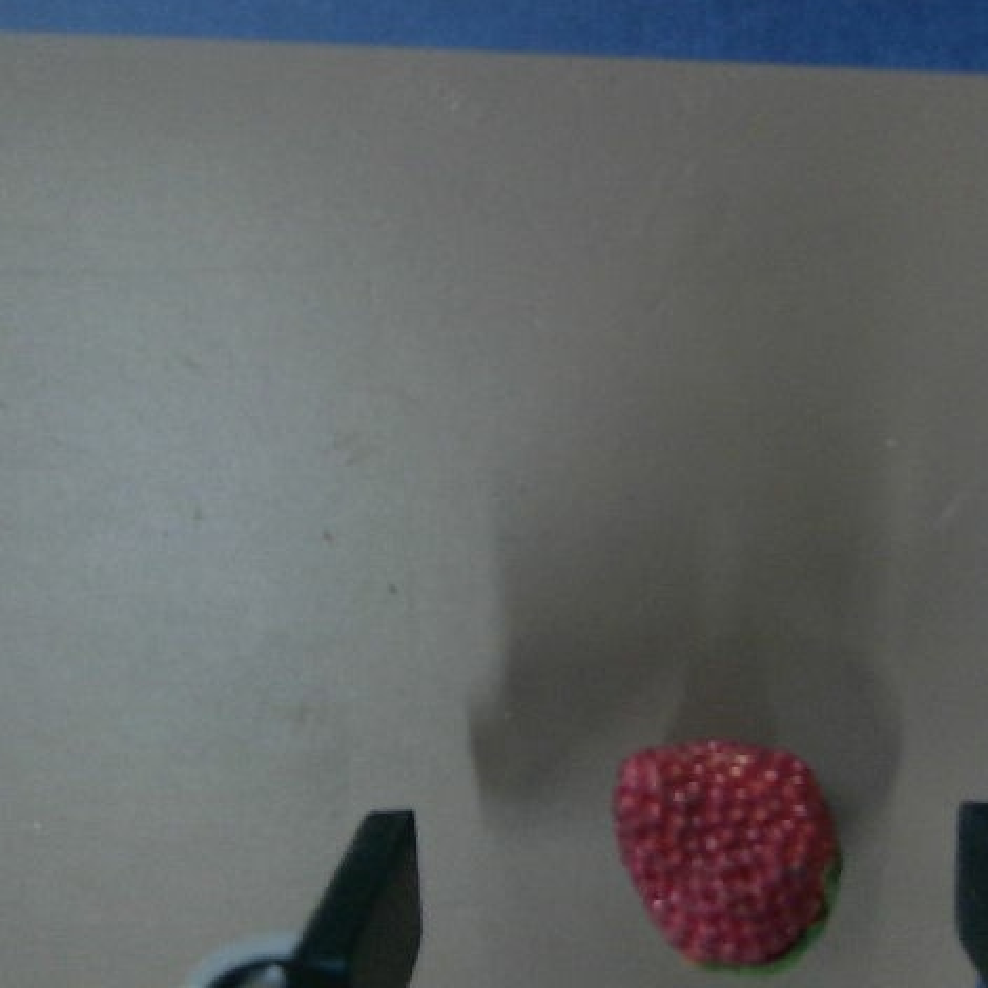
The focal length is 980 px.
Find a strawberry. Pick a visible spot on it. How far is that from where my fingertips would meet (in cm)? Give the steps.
Where the fingertips would meet: pixel (682, 838), depth ≈ 16.0 cm
Strawberry: pixel (724, 825), depth ≈ 13.7 cm
Forward = object depth - fingertip depth = 13.7 - 16.0 = -2.3 cm
Right of the fingertips ≈ 0.4 cm
Down from the fingertips ≈ -1.0 cm
Straight-line distance = √(forward² + right² + down²) = √((-2.3)² + 0.4² + (-1.0)²) = 2.5 cm
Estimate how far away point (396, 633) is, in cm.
15.3
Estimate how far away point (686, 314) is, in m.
0.137
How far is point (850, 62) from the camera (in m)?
0.127
